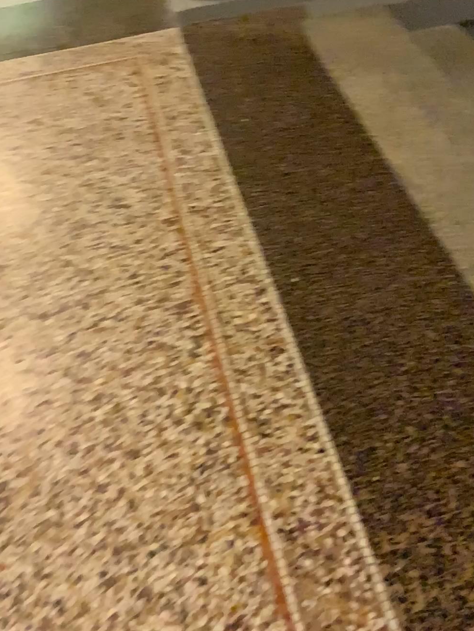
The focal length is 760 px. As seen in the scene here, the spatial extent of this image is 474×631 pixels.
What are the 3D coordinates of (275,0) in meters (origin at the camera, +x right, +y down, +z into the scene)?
(0.16, -1.31, 3.10)

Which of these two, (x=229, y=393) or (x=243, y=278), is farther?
(x=243, y=278)

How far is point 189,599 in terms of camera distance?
1421 mm

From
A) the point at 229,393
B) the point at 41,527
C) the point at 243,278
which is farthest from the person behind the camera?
the point at 243,278

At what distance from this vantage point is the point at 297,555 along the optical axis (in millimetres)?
1456

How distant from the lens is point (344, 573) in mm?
1421

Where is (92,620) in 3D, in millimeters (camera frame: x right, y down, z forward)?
(-260, 544, 1408)

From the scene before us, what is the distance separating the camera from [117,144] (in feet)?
8.19

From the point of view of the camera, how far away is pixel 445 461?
1559 mm

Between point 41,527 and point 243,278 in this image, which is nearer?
point 41,527

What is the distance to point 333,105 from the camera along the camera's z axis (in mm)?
2531

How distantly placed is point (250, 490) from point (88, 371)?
19.9 inches

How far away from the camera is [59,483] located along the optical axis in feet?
5.29

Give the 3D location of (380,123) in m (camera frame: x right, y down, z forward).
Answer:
(0.46, -0.62, 2.43)

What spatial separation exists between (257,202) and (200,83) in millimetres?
754

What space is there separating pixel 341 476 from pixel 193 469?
30cm

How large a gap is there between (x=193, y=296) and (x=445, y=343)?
63 centimetres

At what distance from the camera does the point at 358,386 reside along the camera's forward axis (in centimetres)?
171

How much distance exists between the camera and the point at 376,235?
80.5 inches

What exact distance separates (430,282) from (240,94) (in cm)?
111

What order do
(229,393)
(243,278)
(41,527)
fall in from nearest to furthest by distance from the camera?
(41,527) → (229,393) → (243,278)

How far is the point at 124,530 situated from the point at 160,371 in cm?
40
